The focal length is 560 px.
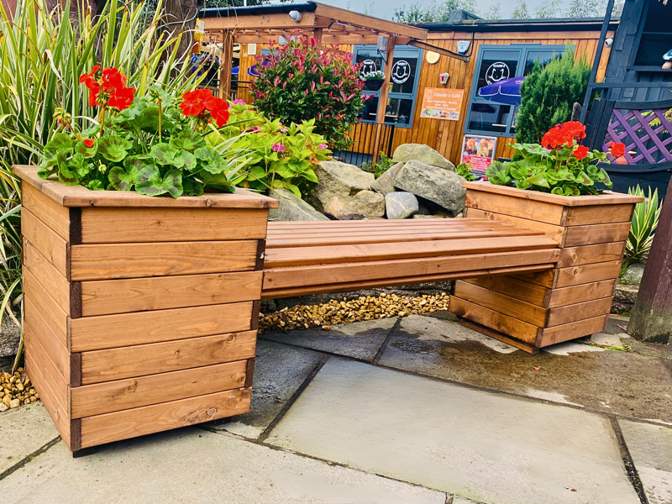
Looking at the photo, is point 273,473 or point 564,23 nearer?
point 273,473

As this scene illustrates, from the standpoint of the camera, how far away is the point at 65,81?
2.32 metres

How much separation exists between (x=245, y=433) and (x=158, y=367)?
1.41 ft

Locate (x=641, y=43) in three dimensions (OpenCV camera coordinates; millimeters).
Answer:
(4362, -2982, 7988)

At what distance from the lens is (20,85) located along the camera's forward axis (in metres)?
2.21

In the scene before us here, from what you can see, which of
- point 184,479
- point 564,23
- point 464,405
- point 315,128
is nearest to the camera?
point 184,479

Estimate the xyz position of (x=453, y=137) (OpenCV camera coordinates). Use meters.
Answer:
(2.38, -2.33, 11.37)

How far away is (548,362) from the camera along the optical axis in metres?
3.07

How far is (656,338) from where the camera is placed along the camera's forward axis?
3.51m

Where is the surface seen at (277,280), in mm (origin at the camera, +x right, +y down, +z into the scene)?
(-209, 101, 2006)

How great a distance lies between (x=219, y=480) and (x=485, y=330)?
84.1 inches

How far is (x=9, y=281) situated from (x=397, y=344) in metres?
1.90

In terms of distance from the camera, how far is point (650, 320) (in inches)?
137

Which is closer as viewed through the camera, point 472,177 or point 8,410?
point 8,410

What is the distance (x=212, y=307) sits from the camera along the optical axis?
1.87m

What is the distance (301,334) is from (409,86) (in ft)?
32.1

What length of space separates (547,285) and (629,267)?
1.70 meters

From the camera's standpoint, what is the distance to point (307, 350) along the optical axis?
2.86 meters

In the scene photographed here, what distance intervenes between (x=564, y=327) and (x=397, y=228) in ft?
4.07

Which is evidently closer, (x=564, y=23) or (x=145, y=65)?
(x=145, y=65)

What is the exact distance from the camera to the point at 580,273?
319 centimetres

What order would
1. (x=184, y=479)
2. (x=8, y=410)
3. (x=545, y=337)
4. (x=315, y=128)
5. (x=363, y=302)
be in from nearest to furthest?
1. (x=184, y=479)
2. (x=8, y=410)
3. (x=545, y=337)
4. (x=363, y=302)
5. (x=315, y=128)

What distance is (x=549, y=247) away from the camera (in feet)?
9.78
